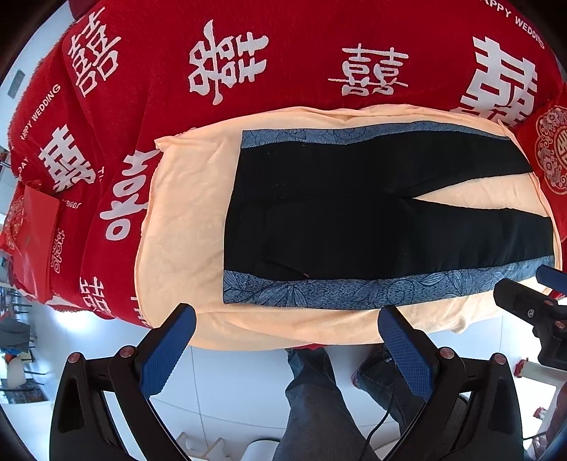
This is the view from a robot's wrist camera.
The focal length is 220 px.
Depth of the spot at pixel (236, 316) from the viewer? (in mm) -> 348
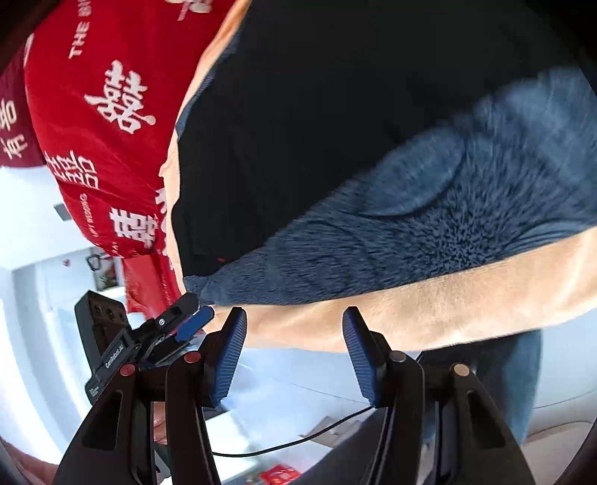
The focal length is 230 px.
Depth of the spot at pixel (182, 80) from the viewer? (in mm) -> 315
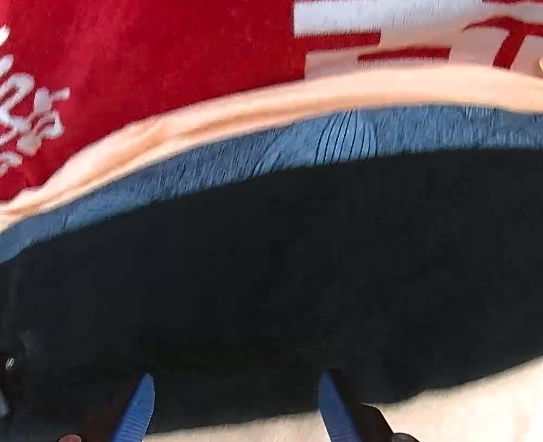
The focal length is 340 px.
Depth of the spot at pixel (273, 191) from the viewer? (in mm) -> 200
